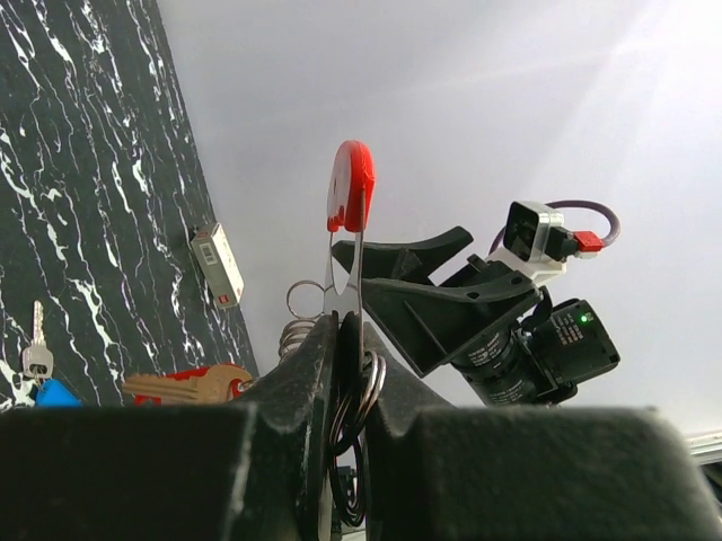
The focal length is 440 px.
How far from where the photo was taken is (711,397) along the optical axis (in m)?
0.847

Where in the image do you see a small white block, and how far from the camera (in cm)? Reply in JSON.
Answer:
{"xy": [216, 265], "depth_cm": 62.2}

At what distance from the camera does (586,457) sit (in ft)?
0.103

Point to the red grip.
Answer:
(352, 186)

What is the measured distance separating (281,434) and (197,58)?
0.830 m

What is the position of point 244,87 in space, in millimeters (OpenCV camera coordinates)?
(-184, -316, 746)

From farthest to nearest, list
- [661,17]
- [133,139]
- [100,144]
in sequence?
[661,17]
[133,139]
[100,144]

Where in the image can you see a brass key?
[186, 387]

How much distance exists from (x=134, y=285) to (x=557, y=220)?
15.22 inches

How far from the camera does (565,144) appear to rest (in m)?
0.757

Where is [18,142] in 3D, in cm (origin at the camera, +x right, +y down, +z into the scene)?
(-24.2, -9.5, 31.6)

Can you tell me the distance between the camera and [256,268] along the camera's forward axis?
80.4 centimetres

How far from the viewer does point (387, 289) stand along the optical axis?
11.29 inches

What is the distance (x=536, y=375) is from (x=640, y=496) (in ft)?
1.231

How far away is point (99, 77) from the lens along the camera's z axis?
0.453 meters

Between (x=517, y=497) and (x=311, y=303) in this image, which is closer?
(x=517, y=497)

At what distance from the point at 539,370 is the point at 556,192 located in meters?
0.503

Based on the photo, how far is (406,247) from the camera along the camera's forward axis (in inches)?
14.31

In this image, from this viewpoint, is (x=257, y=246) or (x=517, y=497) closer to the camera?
(x=517, y=497)

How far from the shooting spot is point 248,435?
0.035 metres
